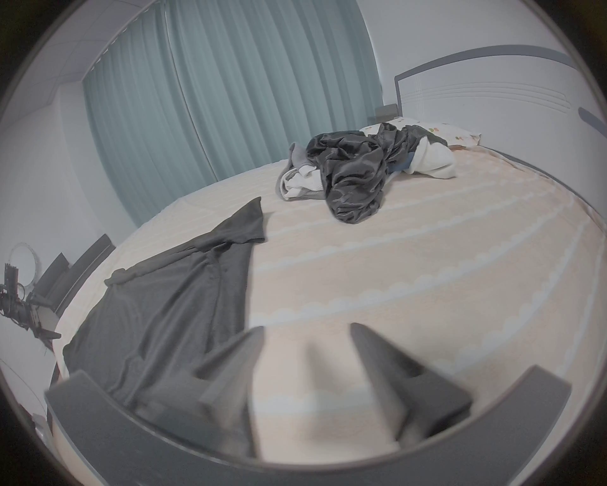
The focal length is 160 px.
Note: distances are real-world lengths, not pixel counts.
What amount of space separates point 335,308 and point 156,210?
244.7 centimetres

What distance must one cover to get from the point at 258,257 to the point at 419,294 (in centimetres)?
20.5

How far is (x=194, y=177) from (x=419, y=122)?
192.9cm

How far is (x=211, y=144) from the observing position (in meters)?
1.272

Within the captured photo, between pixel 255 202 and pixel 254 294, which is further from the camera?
pixel 255 202

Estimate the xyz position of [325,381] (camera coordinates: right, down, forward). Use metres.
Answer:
(0.016, 0.100, 0.097)

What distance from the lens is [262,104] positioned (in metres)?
1.107

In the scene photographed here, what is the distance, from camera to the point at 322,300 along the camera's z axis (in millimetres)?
154

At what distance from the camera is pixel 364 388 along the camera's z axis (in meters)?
0.086

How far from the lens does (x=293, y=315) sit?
0.148 m

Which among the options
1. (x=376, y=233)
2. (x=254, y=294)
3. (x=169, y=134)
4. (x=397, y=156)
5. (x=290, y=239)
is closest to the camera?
(x=254, y=294)

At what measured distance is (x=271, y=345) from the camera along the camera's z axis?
12.8 cm

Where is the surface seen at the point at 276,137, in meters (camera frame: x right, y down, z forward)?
(-0.241, -0.934, 1.282)

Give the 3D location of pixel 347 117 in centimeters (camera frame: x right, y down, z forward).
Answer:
(39.9, -113.1, 122.7)

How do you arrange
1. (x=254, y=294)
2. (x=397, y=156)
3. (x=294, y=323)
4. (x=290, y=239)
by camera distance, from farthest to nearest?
1. (x=397, y=156)
2. (x=290, y=239)
3. (x=254, y=294)
4. (x=294, y=323)

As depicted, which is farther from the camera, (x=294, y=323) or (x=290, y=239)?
(x=290, y=239)

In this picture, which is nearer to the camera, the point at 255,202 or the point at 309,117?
the point at 255,202

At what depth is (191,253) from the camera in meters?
0.290

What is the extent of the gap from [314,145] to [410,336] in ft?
1.176

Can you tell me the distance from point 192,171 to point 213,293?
1.775 metres

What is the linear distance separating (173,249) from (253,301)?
31.2cm

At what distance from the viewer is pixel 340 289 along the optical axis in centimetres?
15.9

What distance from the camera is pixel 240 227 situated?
0.941 feet
